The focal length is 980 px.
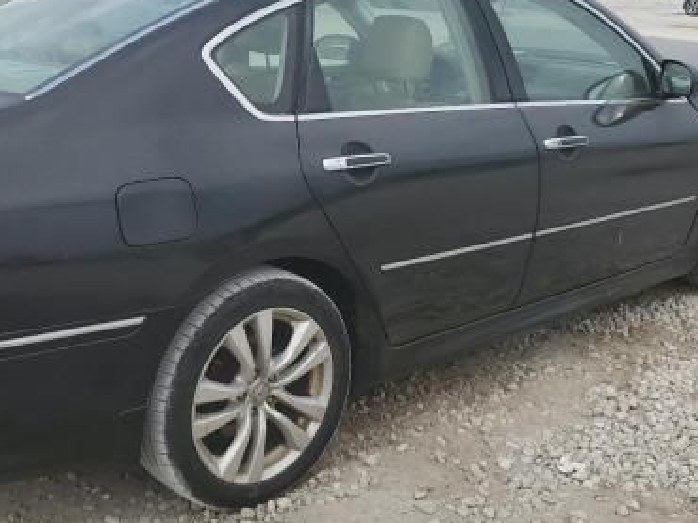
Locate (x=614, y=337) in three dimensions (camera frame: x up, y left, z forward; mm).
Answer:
(-325, -1138, 4353)

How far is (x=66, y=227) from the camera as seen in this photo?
227 cm

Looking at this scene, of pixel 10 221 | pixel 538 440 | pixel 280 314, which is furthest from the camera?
pixel 538 440

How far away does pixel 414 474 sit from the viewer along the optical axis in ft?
10.4

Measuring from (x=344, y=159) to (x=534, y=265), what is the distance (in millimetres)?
1032

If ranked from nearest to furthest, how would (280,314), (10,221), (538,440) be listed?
(10,221) < (280,314) < (538,440)

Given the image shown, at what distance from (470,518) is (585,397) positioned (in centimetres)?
101

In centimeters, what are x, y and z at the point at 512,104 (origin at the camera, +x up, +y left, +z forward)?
(55, -56, 346)

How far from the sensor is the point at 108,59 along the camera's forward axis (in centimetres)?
252

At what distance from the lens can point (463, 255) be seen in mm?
3274

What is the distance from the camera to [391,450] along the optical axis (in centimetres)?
329

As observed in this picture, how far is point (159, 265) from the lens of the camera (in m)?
2.43

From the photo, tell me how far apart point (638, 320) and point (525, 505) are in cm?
177

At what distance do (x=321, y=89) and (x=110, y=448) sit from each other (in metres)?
1.20

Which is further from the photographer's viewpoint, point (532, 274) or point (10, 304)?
point (532, 274)

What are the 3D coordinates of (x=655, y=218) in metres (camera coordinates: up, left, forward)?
(0.18, -1.24, 4.12)

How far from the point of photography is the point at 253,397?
109 inches

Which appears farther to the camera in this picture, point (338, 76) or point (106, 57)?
point (338, 76)

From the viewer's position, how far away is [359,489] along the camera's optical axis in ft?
9.99

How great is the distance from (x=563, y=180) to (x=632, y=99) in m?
0.65

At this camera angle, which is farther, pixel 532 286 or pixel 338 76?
pixel 532 286

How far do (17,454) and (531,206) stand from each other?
76.1 inches

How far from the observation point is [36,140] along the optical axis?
2.31m
